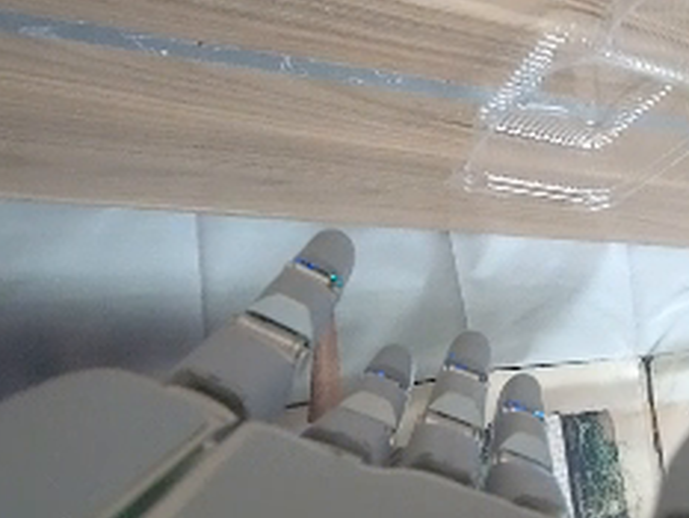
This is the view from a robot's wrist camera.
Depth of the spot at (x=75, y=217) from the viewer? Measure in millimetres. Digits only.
663

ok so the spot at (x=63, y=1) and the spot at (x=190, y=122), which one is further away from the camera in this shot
spot at (x=190, y=122)

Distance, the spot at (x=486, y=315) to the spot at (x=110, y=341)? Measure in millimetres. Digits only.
339

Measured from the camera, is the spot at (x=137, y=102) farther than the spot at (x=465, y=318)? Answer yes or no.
No

